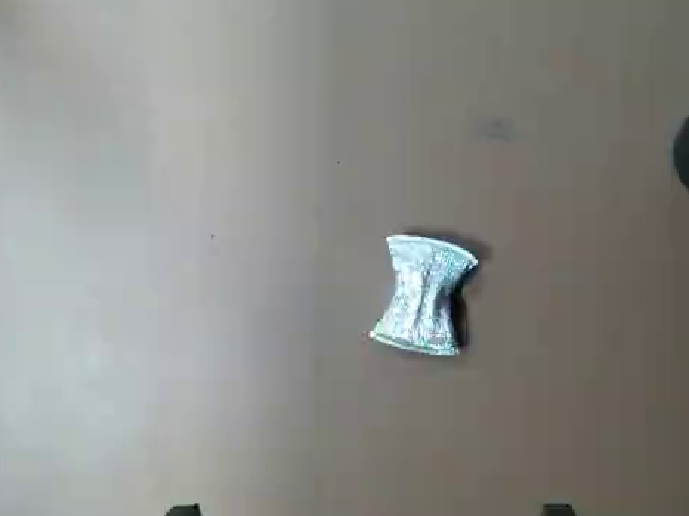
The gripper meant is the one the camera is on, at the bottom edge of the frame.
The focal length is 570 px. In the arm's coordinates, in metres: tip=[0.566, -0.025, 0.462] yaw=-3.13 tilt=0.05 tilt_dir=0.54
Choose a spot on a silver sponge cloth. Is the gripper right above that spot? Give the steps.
Silver sponge cloth: pixel (422, 293)
Where the gripper would land: (418, 303)
Error right in the image ≈ 0.003 m
Error up in the image ≈ 0.011 m
Image right, in the arm's axes = (cos(yaw), sin(yaw)) = (cos(-3.13), sin(-3.13)) = (-1.000, -0.012)
Image up, in the arm's axes = (-sin(yaw), cos(yaw)) = (0.012, -1.000)
Move = error right * image right + error up * image up = 0.003 * (-1.000, -0.012) + 0.011 * (0.012, -1.000) = (-0.003, -0.011) m
Target = tip + move = (0.566, -0.025) + (-0.003, -0.011) = (0.563, -0.036) m
Distance to move = sqrt((-0.003)^2 + (-0.011)^2) = 0.011 m
Lined up (within 0.02 m)? 0.011 < 0.02, so yes
